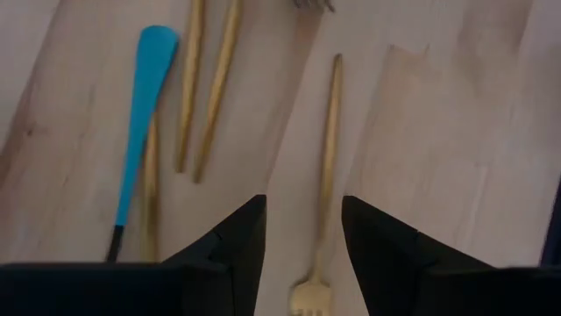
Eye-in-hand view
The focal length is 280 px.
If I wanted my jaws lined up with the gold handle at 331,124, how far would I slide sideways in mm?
right by 19 mm

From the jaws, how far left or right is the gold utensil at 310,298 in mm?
right by 6 mm

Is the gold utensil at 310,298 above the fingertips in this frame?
no

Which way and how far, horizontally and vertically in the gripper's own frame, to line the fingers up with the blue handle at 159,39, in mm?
left by 79 mm; up by 65 mm

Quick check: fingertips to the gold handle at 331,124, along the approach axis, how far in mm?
~73 mm

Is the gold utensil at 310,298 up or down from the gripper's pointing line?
down

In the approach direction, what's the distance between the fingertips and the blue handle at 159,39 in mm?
~72 mm

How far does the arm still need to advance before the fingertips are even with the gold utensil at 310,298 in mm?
~33 mm

